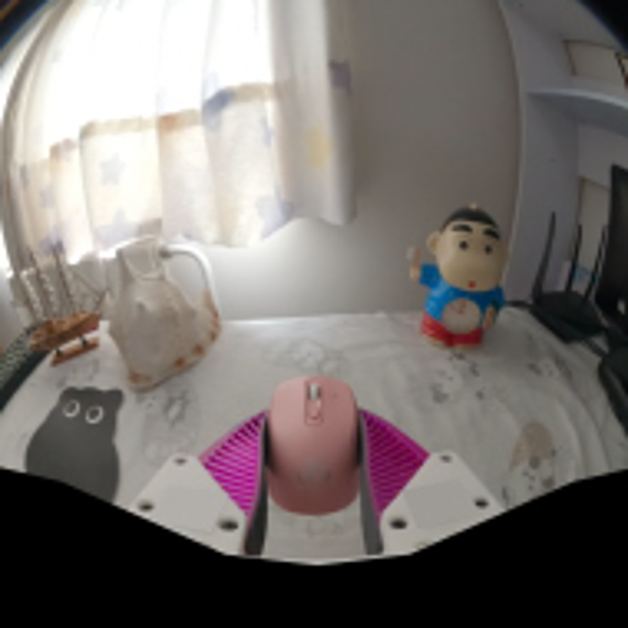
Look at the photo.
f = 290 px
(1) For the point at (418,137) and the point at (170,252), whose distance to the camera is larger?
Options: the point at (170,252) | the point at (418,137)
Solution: the point at (170,252)
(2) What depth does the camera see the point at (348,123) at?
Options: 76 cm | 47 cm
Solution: 47 cm
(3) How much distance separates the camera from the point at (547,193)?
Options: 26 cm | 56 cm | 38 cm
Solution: 56 cm
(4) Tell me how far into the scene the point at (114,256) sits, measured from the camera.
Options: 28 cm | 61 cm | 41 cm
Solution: 61 cm
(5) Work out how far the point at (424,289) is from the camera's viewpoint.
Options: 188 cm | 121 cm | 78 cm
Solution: 78 cm
